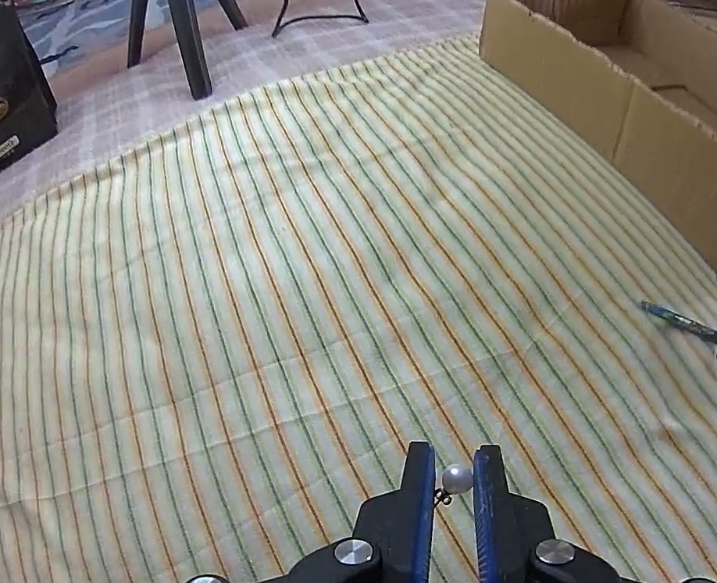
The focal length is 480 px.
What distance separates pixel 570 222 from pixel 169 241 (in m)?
0.193

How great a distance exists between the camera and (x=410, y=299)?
7.50 inches

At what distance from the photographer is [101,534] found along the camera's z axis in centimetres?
14.0

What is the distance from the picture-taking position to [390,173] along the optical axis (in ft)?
0.787

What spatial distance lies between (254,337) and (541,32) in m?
0.230

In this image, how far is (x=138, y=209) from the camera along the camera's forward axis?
23.9 cm

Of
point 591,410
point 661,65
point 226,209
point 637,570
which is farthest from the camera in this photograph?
point 661,65

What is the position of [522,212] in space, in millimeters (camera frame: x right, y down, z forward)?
(76, -39, 216)

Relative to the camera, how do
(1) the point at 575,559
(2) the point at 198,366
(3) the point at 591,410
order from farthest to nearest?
1. (2) the point at 198,366
2. (3) the point at 591,410
3. (1) the point at 575,559

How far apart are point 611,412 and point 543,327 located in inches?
1.69

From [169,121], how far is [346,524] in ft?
0.906

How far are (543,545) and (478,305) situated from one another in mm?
124

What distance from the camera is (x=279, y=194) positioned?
23.7 centimetres

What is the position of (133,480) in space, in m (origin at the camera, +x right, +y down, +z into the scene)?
(-0.085, 0.064, 0.152)

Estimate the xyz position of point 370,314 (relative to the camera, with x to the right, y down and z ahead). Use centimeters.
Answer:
(0.5, 0.9, 18.6)

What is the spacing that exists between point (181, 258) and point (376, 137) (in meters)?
0.124

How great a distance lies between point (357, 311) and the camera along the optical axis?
18.8 cm

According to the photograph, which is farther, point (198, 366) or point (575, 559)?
point (198, 366)

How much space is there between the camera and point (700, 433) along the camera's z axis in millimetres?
144

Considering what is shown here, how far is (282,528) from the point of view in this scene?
0.140 meters

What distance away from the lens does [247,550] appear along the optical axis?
0.136 m

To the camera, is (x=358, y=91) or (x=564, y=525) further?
(x=358, y=91)

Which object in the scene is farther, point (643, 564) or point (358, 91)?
point (358, 91)
